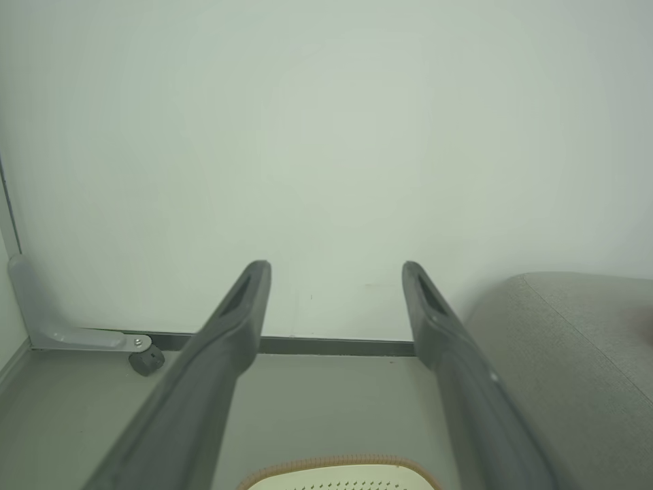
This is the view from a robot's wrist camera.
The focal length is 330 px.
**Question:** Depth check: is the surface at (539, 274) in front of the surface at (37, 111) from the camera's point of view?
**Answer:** No

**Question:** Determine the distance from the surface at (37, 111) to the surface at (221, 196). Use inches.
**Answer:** 11.5 in

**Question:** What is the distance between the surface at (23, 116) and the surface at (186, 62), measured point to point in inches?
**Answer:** 10.3 in

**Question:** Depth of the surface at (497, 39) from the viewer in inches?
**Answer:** 20.5 in

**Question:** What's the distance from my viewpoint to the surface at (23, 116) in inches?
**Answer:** 19.2 in

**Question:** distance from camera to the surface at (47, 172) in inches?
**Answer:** 20.8 in

